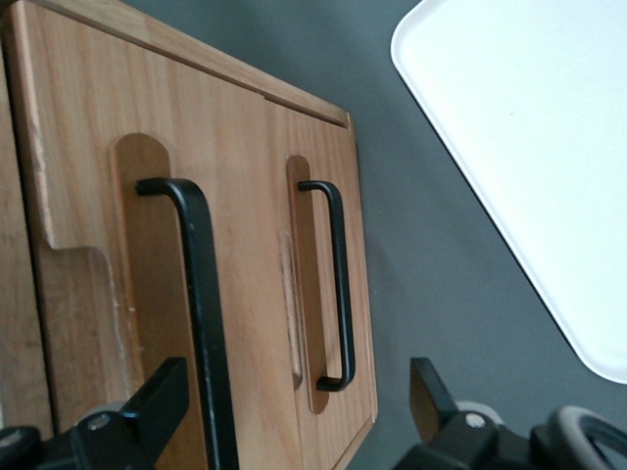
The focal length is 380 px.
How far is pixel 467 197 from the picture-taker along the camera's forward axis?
36.5 cm

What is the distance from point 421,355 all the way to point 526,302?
12.0cm

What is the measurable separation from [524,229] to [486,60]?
160 mm

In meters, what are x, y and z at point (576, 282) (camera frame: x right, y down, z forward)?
(0.227, 0.041, 0.328)

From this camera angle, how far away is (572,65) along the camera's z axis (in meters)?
0.315

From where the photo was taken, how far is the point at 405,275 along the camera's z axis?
40.4cm

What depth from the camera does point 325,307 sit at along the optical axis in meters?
0.327

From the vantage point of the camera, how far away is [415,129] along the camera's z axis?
383mm

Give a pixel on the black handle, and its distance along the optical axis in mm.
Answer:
(204, 323), 158 mm

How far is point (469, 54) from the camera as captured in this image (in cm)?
35.1

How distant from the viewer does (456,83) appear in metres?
0.358

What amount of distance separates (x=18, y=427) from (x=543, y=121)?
0.389 meters

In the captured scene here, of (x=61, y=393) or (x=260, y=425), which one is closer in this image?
(x=61, y=393)

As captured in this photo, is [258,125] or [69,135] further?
[258,125]

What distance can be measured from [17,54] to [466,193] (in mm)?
343

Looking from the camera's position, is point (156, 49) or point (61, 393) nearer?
point (61, 393)

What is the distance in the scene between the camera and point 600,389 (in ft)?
1.078

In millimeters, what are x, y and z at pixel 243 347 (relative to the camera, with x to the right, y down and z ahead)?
(-45, 68, 229)
